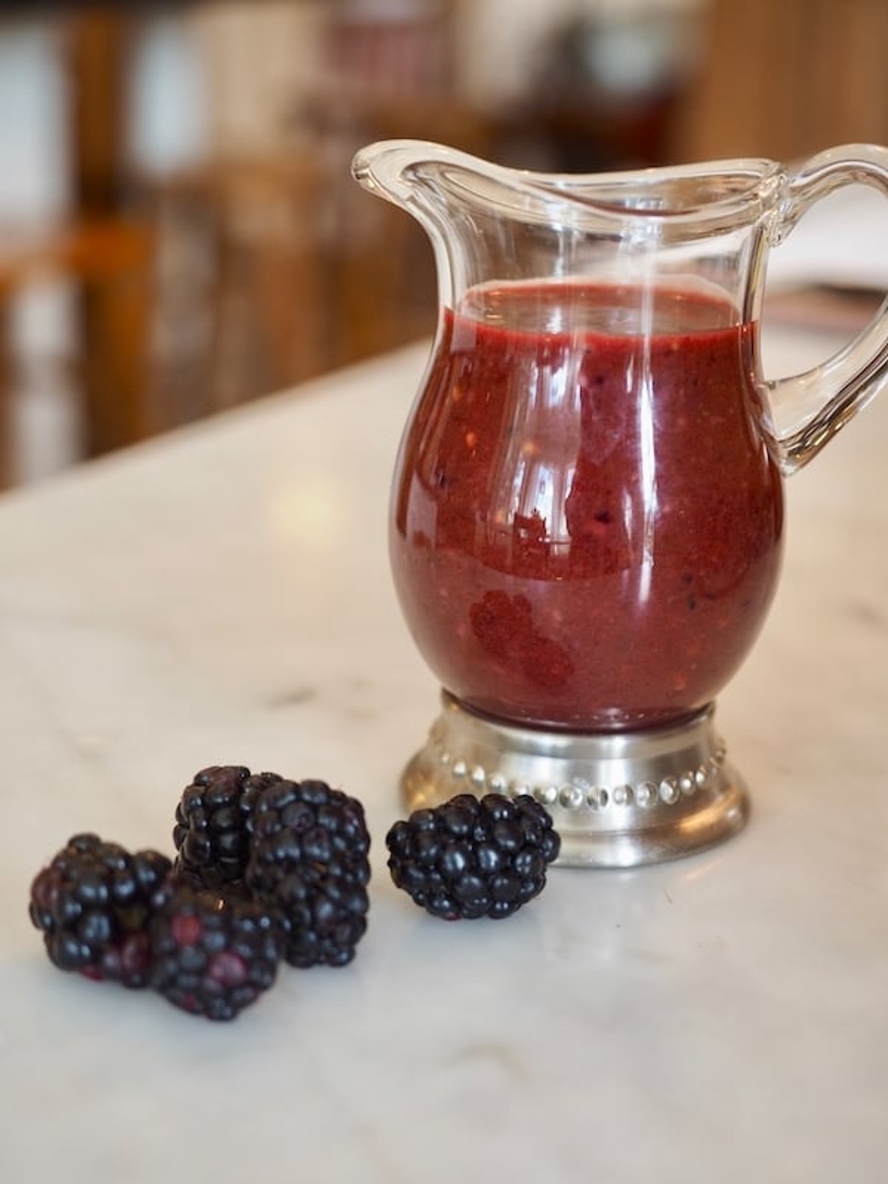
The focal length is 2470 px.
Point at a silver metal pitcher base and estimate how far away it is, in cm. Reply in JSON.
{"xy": [591, 782], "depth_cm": 40.0}
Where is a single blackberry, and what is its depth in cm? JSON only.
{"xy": [311, 869], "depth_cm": 35.8}
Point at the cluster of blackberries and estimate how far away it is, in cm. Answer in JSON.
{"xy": [274, 885], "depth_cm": 35.7}
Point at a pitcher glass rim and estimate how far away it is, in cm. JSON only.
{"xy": [574, 190], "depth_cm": 38.7}
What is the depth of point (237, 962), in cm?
34.4
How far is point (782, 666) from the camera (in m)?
0.486
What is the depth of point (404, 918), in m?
0.380
